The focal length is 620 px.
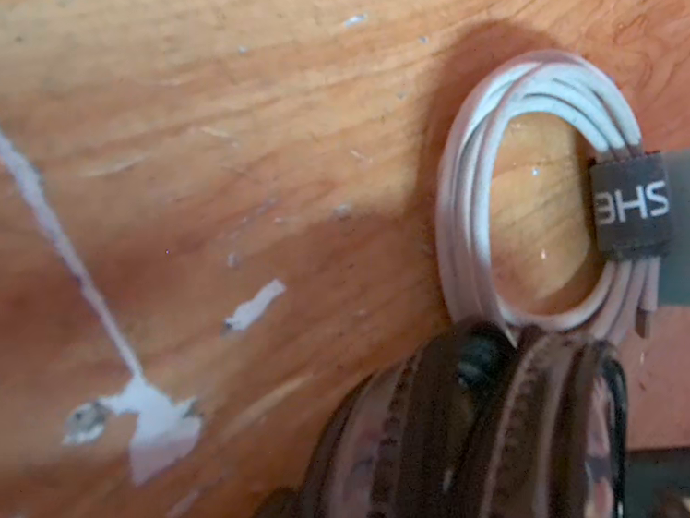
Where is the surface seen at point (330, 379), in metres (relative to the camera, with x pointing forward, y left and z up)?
(0.109, 0.001, -0.018)

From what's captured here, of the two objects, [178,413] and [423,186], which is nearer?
[178,413]

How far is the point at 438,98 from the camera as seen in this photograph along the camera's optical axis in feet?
0.402

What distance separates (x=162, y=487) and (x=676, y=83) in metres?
0.175

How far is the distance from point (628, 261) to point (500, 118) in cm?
5.3

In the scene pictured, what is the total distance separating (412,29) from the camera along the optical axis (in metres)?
0.120

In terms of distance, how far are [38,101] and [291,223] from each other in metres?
0.038

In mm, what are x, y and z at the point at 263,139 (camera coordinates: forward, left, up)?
(103, 12, 18)

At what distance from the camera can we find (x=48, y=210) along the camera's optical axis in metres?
0.088

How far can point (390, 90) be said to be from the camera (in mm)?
116

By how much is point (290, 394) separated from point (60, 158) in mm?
46

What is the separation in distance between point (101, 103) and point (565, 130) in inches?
4.07

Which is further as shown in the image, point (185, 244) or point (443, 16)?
point (443, 16)

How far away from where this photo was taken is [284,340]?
10.4cm

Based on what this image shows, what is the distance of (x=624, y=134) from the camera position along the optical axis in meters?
0.146

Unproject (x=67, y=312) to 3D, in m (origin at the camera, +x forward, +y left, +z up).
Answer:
(0.089, 0.034, -0.005)

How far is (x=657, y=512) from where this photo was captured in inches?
3.09

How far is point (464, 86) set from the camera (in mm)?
127

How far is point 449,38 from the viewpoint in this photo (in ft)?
0.411

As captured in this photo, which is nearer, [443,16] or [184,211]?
[184,211]
